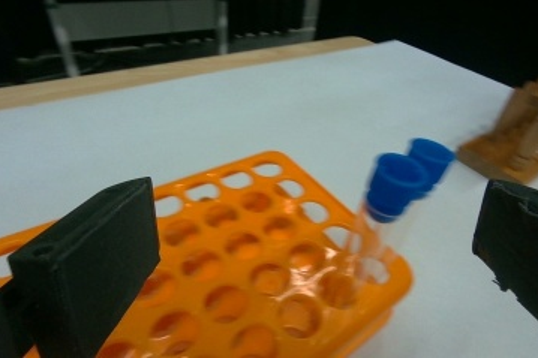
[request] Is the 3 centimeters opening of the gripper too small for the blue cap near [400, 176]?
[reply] nope
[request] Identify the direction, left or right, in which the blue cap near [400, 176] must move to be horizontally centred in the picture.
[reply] left
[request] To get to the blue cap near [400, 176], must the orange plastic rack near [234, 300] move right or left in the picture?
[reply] right
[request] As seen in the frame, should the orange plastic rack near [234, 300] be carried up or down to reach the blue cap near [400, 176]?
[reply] up
